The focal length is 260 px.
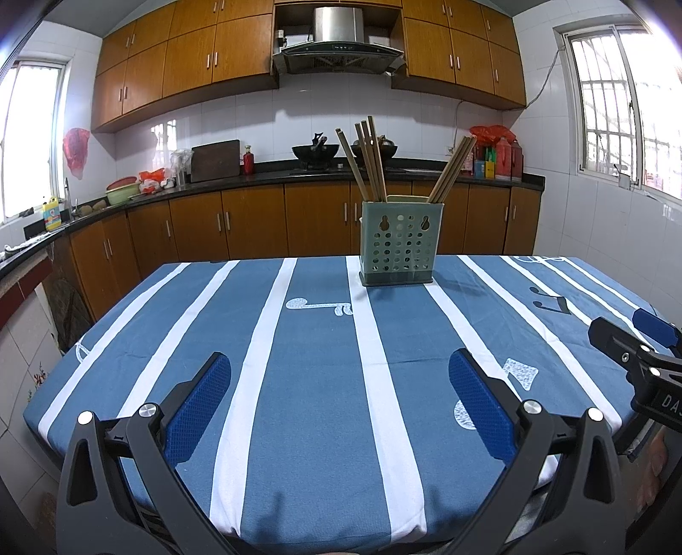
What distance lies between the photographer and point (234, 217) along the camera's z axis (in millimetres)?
1445

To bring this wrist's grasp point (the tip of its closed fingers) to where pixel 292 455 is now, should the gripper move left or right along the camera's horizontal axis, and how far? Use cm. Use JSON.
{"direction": "left", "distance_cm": 3.8}

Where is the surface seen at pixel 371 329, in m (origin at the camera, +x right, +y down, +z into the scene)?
(0.039, 0.068, 0.333)

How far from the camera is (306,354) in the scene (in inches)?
11.37

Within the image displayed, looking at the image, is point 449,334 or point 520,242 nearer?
point 449,334

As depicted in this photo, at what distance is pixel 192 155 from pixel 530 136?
9.078 feet

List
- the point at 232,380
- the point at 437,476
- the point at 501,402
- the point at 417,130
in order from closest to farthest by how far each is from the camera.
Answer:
the point at 501,402, the point at 437,476, the point at 232,380, the point at 417,130

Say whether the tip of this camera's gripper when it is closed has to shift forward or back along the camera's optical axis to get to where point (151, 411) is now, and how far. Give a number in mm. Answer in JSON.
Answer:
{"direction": "back", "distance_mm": 73}

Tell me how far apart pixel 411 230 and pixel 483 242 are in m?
1.58

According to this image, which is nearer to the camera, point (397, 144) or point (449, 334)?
point (449, 334)

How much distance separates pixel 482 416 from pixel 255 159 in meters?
2.11

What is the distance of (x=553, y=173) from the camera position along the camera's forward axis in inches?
54.90

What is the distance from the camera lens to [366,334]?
1.057 feet

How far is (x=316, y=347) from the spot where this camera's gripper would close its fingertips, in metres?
0.18

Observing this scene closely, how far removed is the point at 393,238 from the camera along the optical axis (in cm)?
41.1

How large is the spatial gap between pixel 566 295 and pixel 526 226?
5.493ft

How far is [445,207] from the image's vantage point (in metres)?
1.56

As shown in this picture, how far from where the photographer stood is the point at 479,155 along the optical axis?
6.052 ft

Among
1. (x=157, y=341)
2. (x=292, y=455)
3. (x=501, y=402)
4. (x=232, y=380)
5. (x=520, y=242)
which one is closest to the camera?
(x=501, y=402)

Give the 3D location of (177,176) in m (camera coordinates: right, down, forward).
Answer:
(-1.291, -0.795, 1.686)

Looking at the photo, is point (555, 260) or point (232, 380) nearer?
point (232, 380)

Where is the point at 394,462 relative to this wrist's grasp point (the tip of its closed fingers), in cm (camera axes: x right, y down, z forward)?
(4.2, 10.9, 3.4)

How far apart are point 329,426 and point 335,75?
7.236ft

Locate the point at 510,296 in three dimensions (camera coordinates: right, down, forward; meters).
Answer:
(0.301, 0.035, 0.397)

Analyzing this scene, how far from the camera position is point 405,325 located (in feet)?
1.11

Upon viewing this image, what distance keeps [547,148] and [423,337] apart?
213.6 cm

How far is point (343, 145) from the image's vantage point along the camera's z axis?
0.32m
